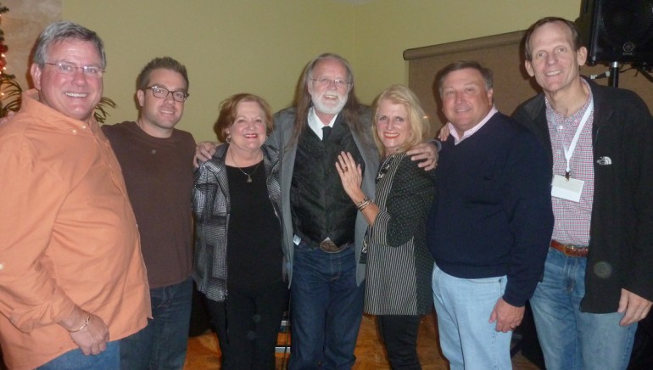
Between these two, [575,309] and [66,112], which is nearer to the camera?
[66,112]

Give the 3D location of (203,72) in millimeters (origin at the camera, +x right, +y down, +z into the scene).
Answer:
(-1063, -975, 4039)

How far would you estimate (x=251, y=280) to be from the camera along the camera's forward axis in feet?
6.57

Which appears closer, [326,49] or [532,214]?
[532,214]

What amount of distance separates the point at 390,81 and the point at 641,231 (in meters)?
3.50

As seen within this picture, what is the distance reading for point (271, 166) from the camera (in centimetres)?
206

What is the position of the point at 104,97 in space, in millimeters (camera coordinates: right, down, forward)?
(-1648, -652, 3461)

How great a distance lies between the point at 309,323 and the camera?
2.09 m

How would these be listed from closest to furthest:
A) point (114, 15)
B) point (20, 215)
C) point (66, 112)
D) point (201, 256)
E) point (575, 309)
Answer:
point (20, 215) → point (66, 112) → point (575, 309) → point (201, 256) → point (114, 15)

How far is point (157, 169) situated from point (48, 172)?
0.63 metres

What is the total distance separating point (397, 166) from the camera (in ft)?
6.12

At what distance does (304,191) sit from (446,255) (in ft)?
2.21

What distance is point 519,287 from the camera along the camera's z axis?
1.58 meters

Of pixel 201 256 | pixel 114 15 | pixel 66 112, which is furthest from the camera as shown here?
pixel 114 15

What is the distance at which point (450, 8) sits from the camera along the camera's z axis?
13.4 ft

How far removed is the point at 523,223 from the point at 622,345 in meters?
0.57

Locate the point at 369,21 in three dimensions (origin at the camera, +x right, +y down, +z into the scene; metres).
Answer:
(0.45, -1.73, 4.94)

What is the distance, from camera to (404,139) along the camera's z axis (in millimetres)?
1955

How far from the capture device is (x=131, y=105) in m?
3.61

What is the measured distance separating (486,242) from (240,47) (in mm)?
3282

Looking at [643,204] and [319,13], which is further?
[319,13]

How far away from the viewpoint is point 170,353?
6.53 feet

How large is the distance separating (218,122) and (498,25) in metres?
2.67
